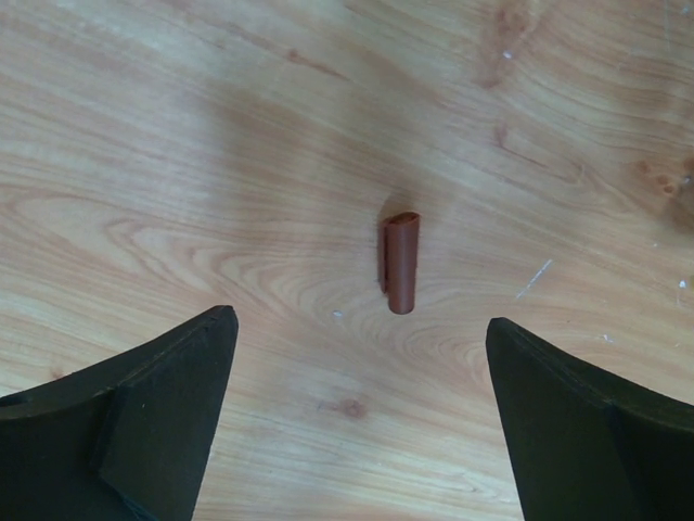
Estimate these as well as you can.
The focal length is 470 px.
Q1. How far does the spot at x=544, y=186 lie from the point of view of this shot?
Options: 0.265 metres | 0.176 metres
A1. 0.176 metres

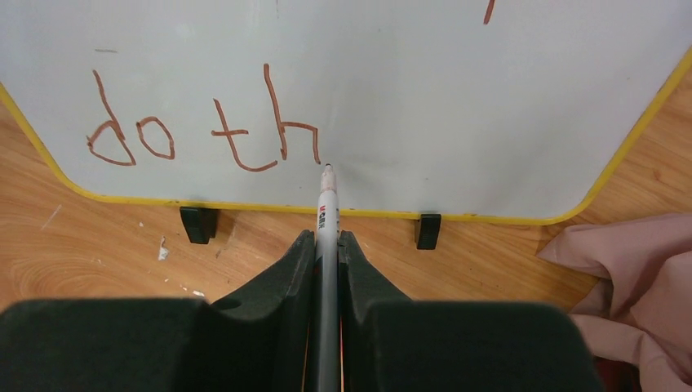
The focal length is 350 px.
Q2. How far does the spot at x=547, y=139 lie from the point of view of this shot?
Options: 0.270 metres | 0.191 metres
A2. 0.191 metres

